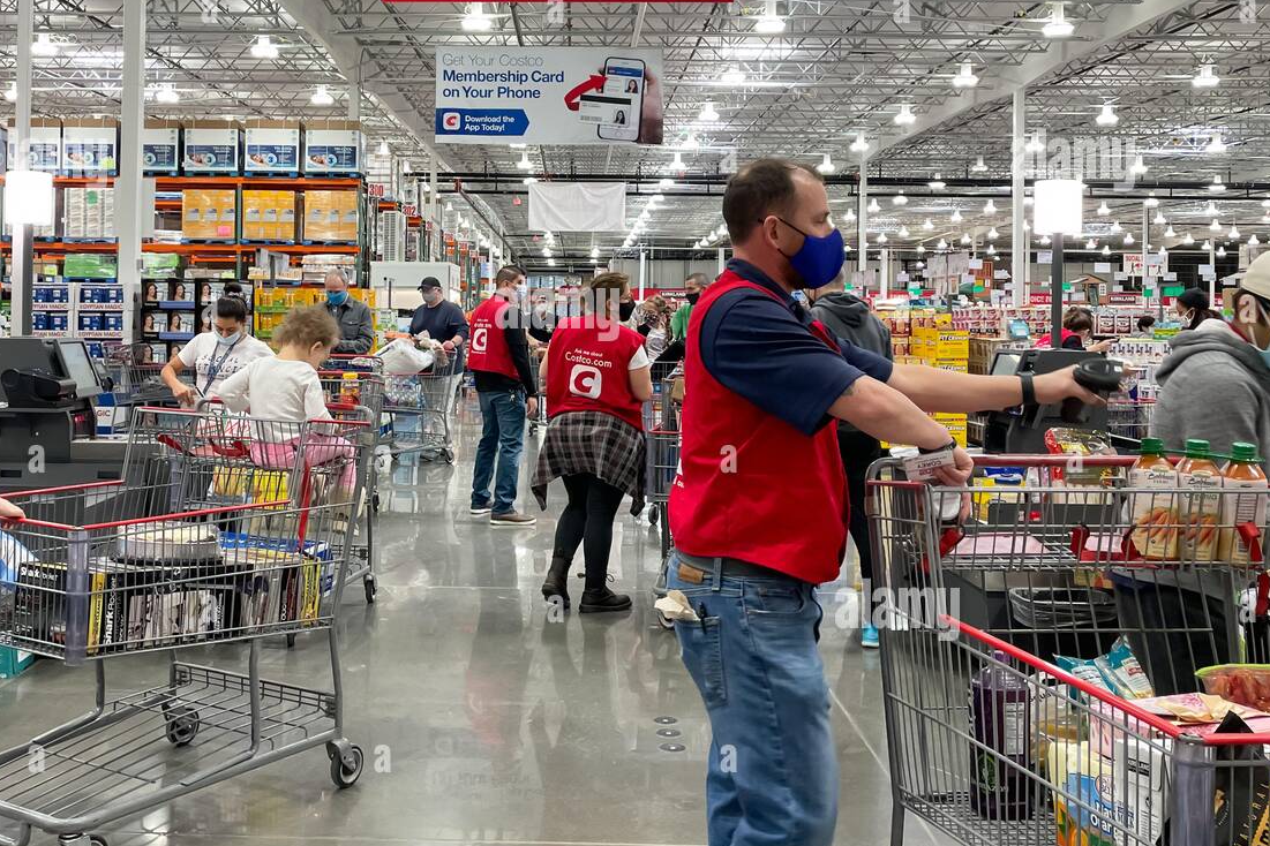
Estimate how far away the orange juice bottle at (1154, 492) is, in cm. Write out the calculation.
Edges: (1151, 437), (1155, 562)
Actual size: about 26.9 cm
Size in the image = sqrt((1155 - 1151)^2 + (562 - 437)^2) = 125 px
Focal length: about 1150 px
Distance from the camera = focal length * actual size / size in the image = 1150 * 26.9 / 125 = 247.5 cm
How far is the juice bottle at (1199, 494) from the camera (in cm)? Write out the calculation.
Edges: (1197, 439), (1202, 562)
Actual size: about 26.5 cm
Size in the image = sqrt((1202 - 1197)^2 + (562 - 439)^2) = 123 px
Distance from the camera = focal length * actual size / size in the image = 1150 * 26.5 / 123 = 247.8 cm
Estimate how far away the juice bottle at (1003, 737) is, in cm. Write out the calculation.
Edges: (1000, 654), (999, 821)
Actual size: about 32.7 cm
Size in the image = sqrt((1000 - 999)^2 + (821 - 654)^2) = 167 px
Distance from the camera = focal length * actual size / size in the image = 1150 * 32.7 / 167 = 225.2 cm
